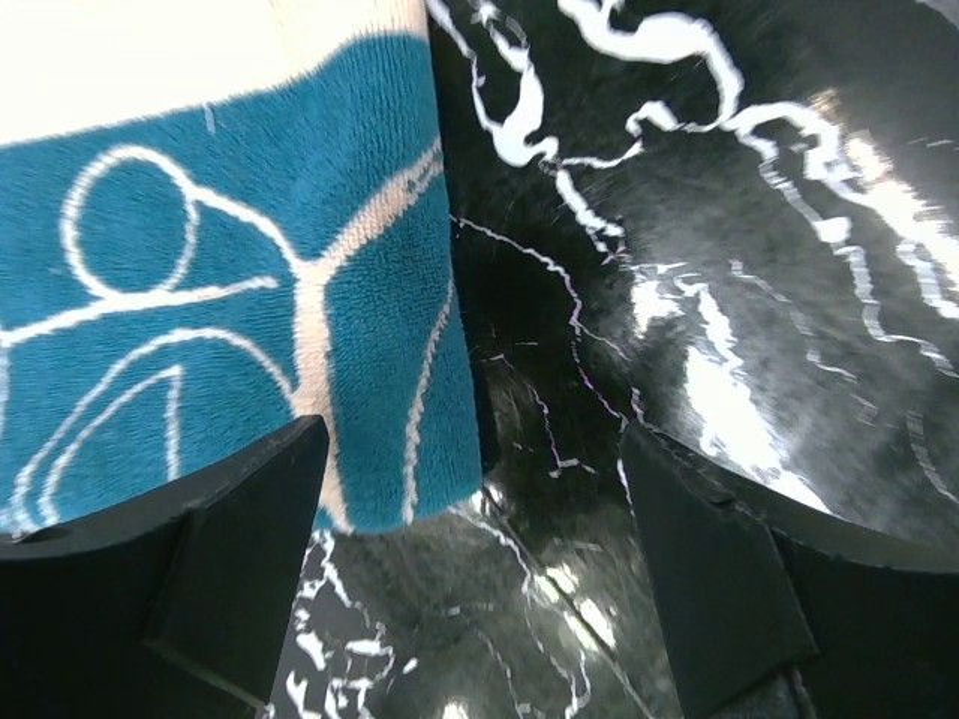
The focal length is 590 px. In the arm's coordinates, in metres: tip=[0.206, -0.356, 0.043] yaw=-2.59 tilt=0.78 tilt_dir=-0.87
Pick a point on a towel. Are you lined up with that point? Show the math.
Towel: at (225, 220)
Spot straight below the gripper: (491, 415)
Offset right in the image: about -0.075 m
Offset up in the image: about 0.058 m
Image right, in the arm's axes = (cos(yaw), sin(yaw)) = (cos(-2.59), sin(-2.59)) = (-0.852, -0.524)
Image up, in the arm's axes = (-sin(yaw), cos(yaw)) = (0.524, -0.852)
Move = offset right * image right + offset up * image up = -0.075 * (-0.852, -0.524) + 0.058 * (0.524, -0.852) = (0.094, -0.010) m
Target = tip + move = (0.206, -0.356) + (0.094, -0.010) = (0.300, -0.366) m
Distance to move = sqrt(0.094^2 + (-0.010)^2) = 0.095 m
Lined up (within 0.02 m)? 0.095 >= 0.02, so no
